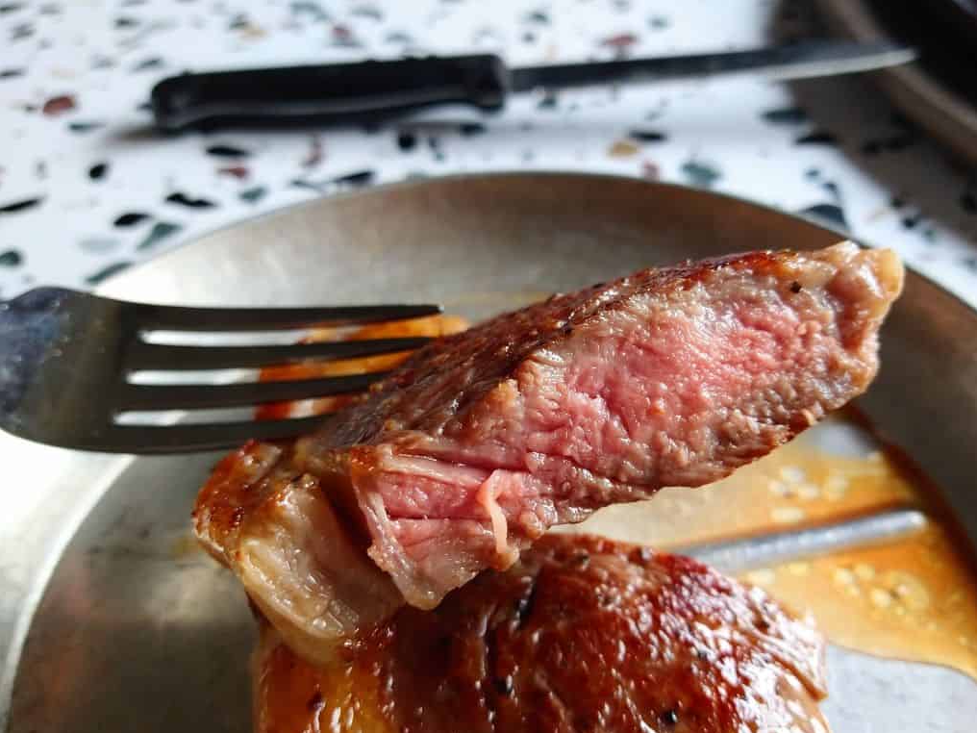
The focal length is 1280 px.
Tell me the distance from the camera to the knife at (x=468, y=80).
302 mm
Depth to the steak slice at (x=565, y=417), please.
175 mm
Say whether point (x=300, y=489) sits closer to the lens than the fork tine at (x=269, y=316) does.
yes
